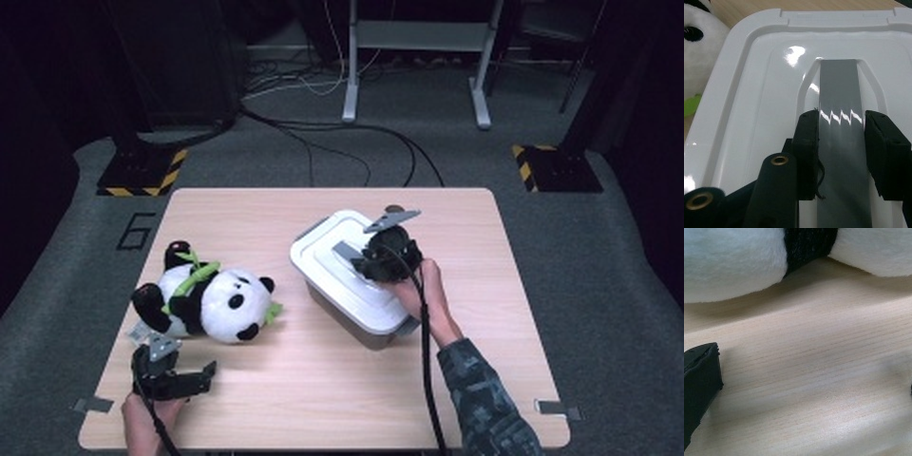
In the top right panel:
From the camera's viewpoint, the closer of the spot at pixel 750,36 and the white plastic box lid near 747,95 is the white plastic box lid near 747,95.
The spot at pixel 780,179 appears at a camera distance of 0.062 m.
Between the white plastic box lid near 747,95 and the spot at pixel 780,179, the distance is 0.133 m.
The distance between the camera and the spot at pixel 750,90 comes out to 0.187 m.
